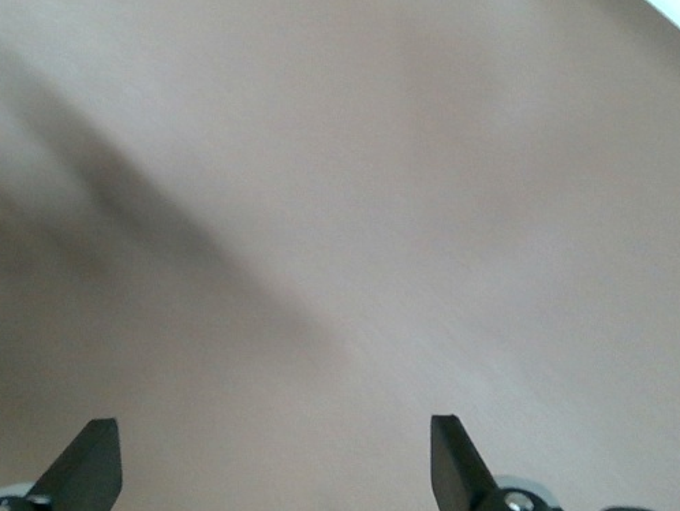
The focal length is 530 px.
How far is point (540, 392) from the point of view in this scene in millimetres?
340

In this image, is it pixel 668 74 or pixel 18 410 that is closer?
pixel 18 410

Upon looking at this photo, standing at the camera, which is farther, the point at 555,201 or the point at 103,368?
the point at 555,201

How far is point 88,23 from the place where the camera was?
0.33 m

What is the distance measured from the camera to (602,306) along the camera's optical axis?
34.5 cm

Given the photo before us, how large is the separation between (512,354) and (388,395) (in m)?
0.08

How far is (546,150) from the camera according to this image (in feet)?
1.14

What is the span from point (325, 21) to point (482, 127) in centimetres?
12.4

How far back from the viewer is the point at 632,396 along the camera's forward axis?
344mm

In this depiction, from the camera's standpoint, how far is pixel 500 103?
0.34 metres

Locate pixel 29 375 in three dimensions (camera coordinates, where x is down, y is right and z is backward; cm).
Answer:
(7.4, -19.1, -31.7)

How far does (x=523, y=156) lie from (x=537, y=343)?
120mm

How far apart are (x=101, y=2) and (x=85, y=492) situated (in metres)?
0.32

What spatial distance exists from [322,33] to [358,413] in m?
0.24

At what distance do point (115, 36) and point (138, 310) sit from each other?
18.0 centimetres

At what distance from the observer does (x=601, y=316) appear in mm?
345

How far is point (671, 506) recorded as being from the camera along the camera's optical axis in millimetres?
339

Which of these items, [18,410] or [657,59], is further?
[657,59]

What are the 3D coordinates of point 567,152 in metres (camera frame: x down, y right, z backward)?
(-0.067, 0.147, -0.347)

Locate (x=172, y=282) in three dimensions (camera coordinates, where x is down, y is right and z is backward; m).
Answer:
(0.017, -0.105, -0.326)

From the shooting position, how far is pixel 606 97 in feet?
1.14
